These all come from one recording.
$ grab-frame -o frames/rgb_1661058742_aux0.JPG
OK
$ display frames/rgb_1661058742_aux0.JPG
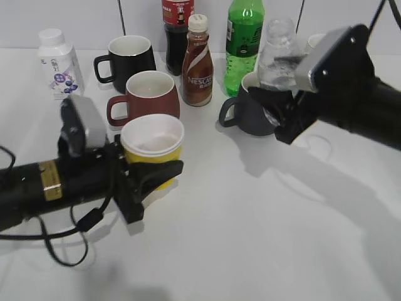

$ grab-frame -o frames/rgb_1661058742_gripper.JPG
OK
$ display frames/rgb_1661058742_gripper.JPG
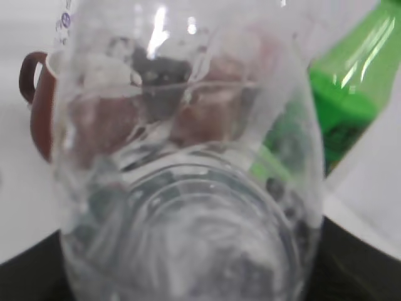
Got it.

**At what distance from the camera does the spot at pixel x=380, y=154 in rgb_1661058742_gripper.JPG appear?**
36.1 centimeters.

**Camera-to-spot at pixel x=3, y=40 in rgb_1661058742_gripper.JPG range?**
39.1 centimeters.

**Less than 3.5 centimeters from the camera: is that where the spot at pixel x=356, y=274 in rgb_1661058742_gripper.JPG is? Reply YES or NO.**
NO.

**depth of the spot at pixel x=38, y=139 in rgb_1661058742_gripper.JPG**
26.1 centimeters.

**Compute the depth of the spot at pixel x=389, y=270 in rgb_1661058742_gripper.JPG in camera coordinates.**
6.3 centimeters.

